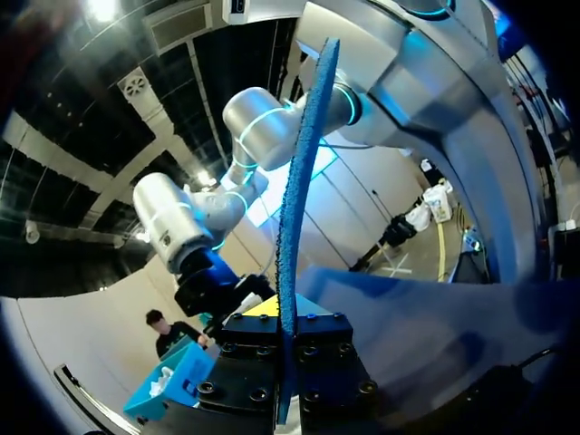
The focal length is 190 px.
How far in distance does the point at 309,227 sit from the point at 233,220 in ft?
6.033

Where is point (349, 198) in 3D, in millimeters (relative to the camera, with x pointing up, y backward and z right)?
(301, -2316, 766)

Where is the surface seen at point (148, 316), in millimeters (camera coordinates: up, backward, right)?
(-908, -1302, -1343)

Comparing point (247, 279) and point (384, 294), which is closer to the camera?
point (247, 279)

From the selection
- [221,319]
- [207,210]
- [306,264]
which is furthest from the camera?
[306,264]

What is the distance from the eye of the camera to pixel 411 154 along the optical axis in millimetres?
2215

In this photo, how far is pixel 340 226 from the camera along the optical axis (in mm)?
2242

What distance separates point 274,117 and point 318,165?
1.308 metres

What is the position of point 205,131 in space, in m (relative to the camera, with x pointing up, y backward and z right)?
(2.328, -4.230, -2.146)

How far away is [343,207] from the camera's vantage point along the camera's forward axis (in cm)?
224.5

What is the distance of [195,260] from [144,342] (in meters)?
2.601

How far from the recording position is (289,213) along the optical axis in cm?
7.3

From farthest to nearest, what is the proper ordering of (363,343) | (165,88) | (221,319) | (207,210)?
(165,88) > (207,210) > (363,343) > (221,319)

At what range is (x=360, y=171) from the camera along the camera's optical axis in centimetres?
231.9

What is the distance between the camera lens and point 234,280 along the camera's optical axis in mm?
254

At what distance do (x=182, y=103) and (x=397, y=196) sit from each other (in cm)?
447.0

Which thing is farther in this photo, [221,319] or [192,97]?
[192,97]

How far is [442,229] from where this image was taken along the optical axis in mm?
1481

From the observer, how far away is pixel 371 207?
2.316m

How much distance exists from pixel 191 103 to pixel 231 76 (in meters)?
1.092

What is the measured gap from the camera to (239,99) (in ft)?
1.048

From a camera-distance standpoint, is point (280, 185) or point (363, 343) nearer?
point (363, 343)

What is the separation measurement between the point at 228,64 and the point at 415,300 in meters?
4.666
